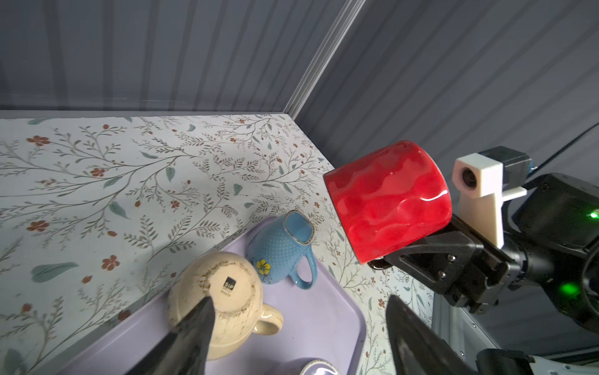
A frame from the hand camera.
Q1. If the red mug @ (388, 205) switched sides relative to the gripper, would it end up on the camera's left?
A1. Yes.

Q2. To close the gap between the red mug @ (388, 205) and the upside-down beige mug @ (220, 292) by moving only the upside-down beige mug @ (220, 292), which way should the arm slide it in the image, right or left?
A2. Right.

